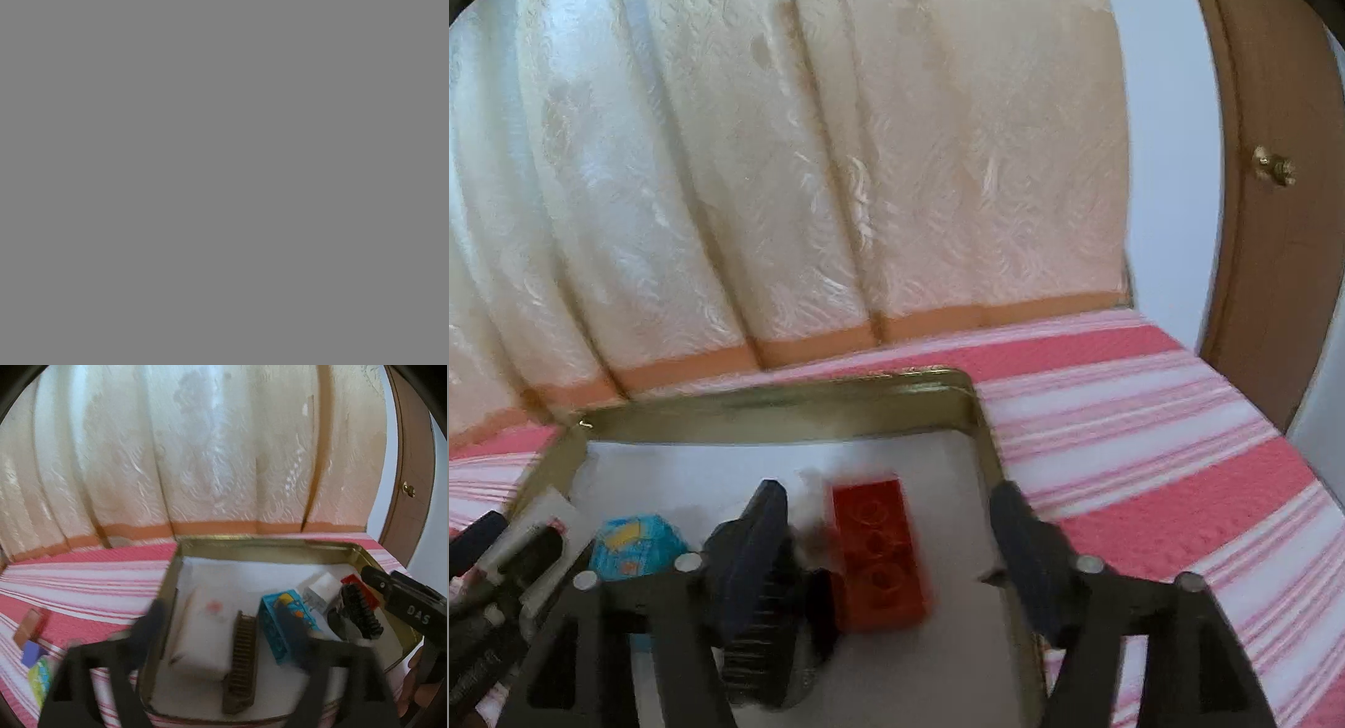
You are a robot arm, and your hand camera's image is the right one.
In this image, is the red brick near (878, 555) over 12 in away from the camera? nope
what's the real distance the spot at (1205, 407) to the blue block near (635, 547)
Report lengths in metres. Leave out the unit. 0.362
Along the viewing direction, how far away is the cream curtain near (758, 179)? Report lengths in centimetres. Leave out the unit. 23.3
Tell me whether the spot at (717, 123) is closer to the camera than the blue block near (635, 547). nope
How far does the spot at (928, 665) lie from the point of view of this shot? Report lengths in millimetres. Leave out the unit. 108
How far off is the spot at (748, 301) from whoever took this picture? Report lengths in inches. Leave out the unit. 11.3
